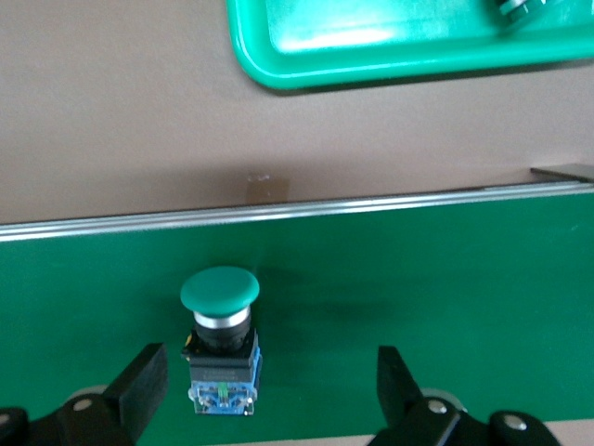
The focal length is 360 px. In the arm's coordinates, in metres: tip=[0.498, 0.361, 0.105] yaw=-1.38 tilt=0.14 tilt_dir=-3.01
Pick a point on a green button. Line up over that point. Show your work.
Green button: pixel (220, 339)
Going straight down, the gripper lands at: (280, 312)
Error right in the image ≈ -0.027 m
Error up in the image ≈ 0.004 m
Image right, in the arm's axes = (cos(yaw), sin(yaw)) = (cos(-1.38), sin(-1.38)) = (0.190, -0.982)
Image up, in the arm's axes = (-sin(yaw), cos(yaw)) = (0.982, 0.190)
Move = error right · image right + error up · image up = -0.027 · (0.190, -0.982) + 0.004 · (0.982, 0.190) = (-0.001, 0.027) m
Target = tip + move = (0.498, 0.361) + (-0.001, 0.027) = (0.497, 0.388) m
Length of the move = √((-0.001)² + 0.027²) = 0.027 m
Lined up already (within 0.02 m)? 0.027 ≥ 0.02, so no
